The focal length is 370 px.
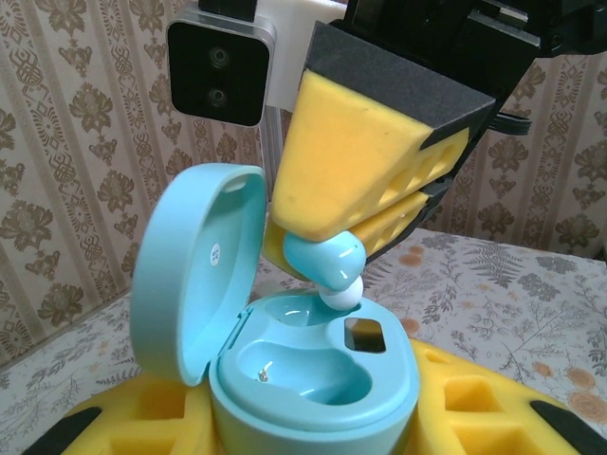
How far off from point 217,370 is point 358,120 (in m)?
0.060

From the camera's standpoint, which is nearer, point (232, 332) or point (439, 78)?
point (232, 332)

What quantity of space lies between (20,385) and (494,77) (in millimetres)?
594

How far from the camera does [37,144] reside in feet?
1.654

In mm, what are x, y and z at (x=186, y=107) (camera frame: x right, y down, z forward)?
(-54, -54, 165)

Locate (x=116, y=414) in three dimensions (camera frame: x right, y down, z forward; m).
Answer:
(-0.031, 0.030, 0.059)

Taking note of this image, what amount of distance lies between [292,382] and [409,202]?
0.074 m

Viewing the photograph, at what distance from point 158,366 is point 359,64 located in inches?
3.27

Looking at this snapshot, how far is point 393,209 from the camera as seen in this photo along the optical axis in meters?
0.115

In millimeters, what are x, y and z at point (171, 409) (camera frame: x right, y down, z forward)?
(-25, 33, 67)

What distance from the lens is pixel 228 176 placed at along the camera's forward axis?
0.201 feet

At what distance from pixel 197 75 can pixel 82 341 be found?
513 mm

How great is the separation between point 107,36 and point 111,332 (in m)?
0.448

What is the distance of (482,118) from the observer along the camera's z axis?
10.4cm

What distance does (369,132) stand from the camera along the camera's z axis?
84 millimetres

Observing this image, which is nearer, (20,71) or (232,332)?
(232,332)

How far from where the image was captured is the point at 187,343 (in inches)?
2.59

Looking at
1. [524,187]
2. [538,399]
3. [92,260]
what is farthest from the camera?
[524,187]

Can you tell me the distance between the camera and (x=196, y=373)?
0.063 metres

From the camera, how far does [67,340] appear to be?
52.8 cm

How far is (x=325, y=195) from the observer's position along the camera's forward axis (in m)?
0.085

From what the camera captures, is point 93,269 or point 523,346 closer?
point 523,346

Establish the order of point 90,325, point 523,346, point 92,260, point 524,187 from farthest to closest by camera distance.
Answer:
point 524,187
point 92,260
point 90,325
point 523,346
